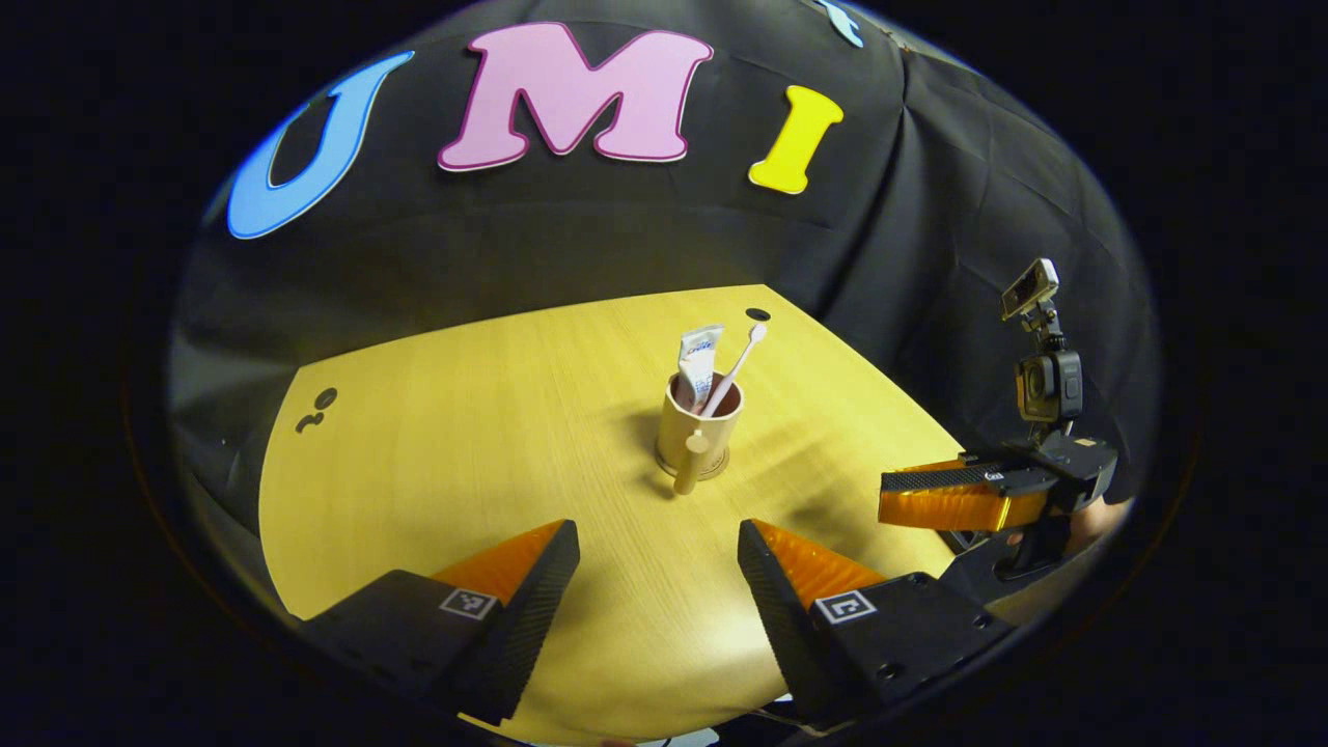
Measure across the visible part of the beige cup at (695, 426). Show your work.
Physical span ~ 7.1 cm
Endpoints: (661, 420), (730, 433)
Span in the image = sqrt((730 - 661)**2 + (433 - 420)**2) = 70 px
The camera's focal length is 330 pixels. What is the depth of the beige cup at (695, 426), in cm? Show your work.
Distance from the camera = focal length * physical span / span in the image = 330 * 7.1 / 70 = 33.5 cm
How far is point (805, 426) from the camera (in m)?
0.440
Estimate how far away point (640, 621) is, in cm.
22.5
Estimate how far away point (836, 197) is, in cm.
55.7
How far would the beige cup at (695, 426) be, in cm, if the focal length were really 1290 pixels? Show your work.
Distance from the camera = focal length * physical span / span in the image = 1290 * 7.1 / 70 = 130.8 cm
